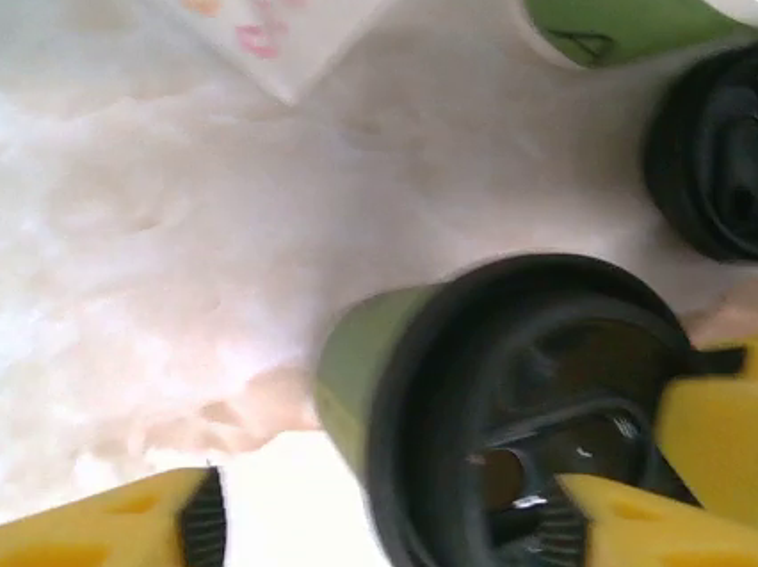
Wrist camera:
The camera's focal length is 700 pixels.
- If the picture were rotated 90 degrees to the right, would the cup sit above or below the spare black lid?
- Above
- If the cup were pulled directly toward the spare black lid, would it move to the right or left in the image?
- Right
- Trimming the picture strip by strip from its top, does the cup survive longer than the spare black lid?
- Yes
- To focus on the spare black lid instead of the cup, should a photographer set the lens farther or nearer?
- Farther
